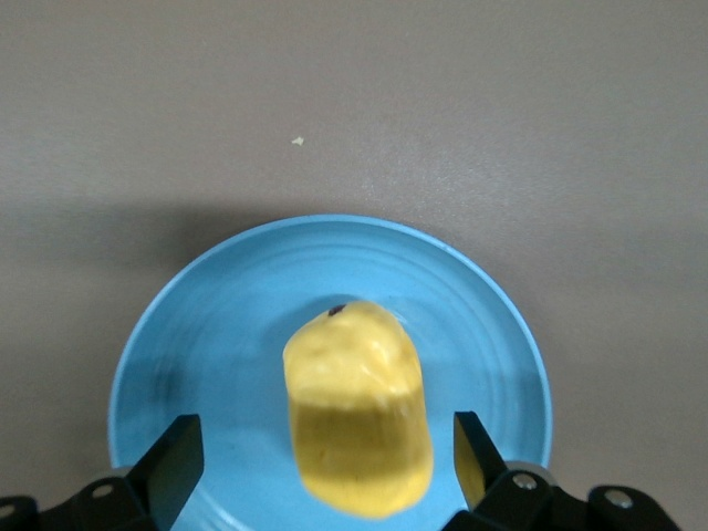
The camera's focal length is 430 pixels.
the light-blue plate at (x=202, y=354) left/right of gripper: Left.
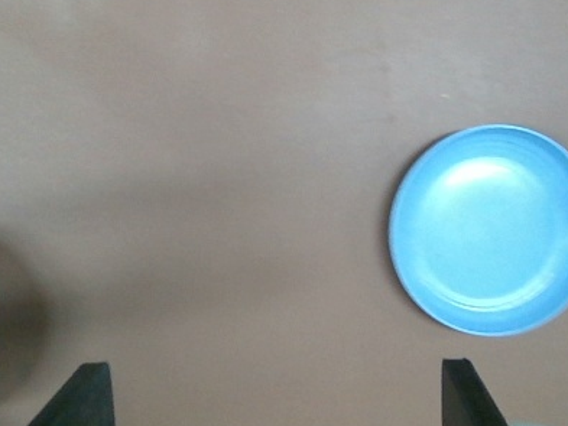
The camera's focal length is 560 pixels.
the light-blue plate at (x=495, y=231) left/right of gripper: Right.
